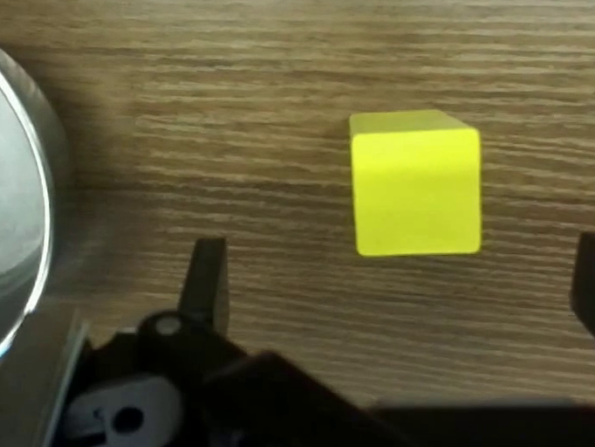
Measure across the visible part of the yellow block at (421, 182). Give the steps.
Actual size: about 3.0 cm
Opposite edges: (351, 184), (480, 181)
Size in pixels = sqrt((480 - 351)^2 + (184 - 181)^2) = 129 px
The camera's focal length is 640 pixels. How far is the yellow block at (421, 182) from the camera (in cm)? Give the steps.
Depth = focal length * actual size / size in pixels = 640 * 3.0 / 129 = 14.9 cm
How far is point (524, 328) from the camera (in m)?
0.218
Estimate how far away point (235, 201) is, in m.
0.219
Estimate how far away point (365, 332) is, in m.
0.223
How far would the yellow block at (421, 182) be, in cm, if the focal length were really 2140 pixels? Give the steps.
Depth = focal length * actual size / size in pixels = 2140 * 3.0 / 129 = 49.8 cm
